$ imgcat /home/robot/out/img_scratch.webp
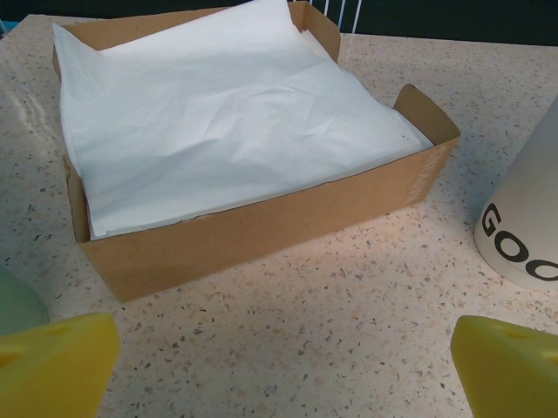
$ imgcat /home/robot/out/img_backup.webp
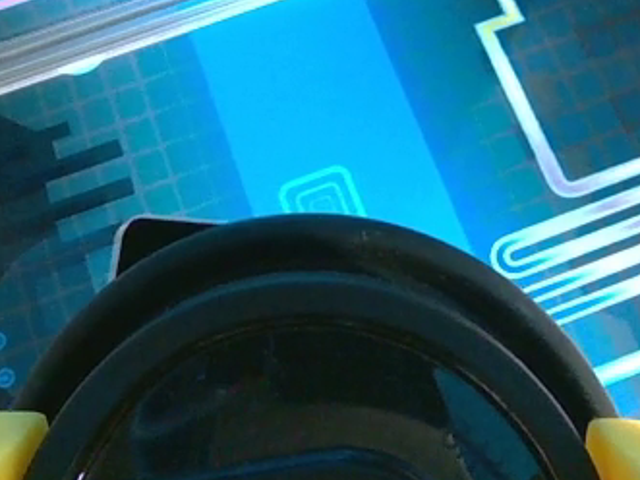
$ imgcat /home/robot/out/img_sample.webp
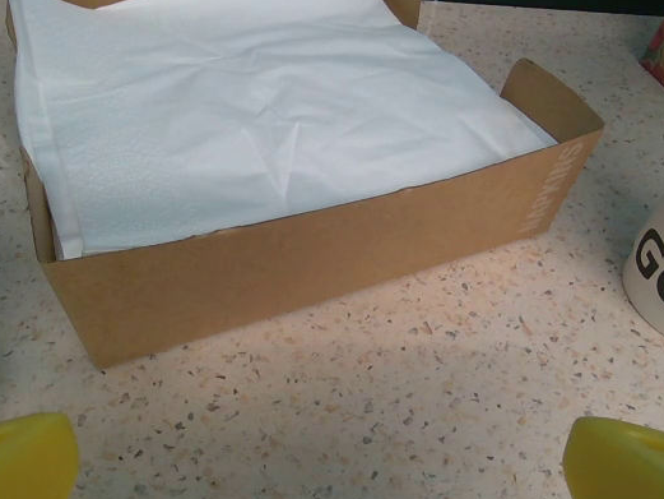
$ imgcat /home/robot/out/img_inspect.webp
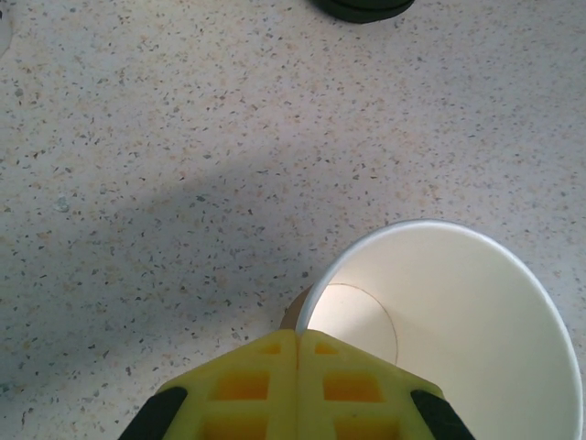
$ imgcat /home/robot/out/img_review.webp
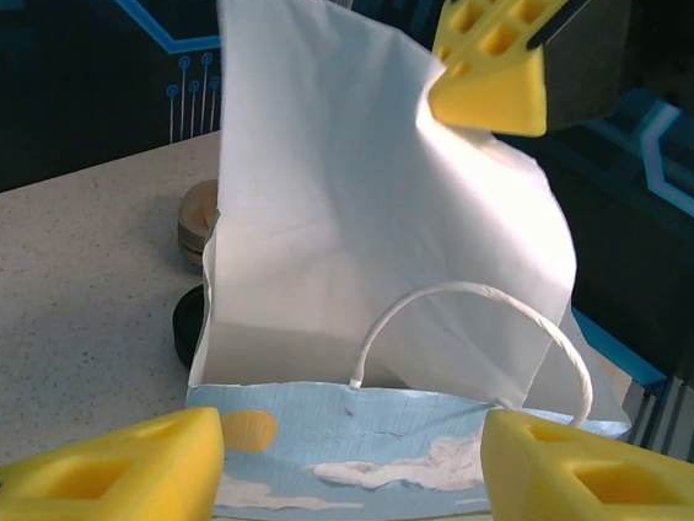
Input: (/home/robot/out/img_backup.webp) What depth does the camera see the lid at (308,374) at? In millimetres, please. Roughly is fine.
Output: 92 mm
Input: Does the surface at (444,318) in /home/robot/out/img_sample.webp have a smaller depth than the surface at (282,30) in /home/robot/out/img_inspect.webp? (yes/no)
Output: yes
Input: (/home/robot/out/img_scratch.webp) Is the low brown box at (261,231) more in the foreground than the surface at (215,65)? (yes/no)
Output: yes
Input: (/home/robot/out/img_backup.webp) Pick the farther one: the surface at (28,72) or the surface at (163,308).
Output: the surface at (28,72)
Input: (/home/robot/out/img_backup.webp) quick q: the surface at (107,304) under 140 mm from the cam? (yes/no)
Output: yes
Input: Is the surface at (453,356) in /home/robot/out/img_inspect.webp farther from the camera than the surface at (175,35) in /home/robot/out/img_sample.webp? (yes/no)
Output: no
